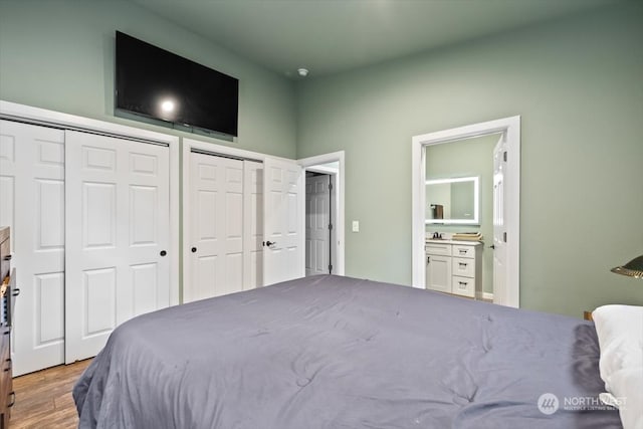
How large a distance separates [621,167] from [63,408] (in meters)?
4.13

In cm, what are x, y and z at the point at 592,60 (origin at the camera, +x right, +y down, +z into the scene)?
(211, -120, 237)

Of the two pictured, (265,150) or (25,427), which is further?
(265,150)

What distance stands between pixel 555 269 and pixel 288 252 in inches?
107

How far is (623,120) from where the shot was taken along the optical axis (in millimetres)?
2266

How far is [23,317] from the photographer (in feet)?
7.27

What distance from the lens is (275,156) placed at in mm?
3877

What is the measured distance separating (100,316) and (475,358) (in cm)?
284

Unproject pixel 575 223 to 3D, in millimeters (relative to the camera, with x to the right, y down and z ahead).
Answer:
(2018, 72, 2426)

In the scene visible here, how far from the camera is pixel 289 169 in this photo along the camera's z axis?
12.9ft

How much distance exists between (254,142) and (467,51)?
7.91 ft

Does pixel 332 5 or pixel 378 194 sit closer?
pixel 332 5

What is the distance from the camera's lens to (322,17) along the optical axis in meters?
2.67

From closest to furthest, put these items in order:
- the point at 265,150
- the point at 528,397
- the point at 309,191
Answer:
the point at 528,397, the point at 265,150, the point at 309,191

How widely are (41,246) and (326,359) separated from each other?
2.50 metres

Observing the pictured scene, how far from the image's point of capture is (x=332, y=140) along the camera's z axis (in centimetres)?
380

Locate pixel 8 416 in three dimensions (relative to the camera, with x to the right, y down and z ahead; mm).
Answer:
(-1533, 990, 1494)

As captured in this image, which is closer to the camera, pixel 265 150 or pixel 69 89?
pixel 69 89

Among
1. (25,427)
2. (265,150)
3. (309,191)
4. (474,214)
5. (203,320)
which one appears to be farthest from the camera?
(309,191)

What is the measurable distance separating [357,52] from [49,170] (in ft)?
9.70

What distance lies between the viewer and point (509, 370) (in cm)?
90

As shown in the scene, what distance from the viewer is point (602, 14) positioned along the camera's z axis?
2.36 m

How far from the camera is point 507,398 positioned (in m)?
0.76
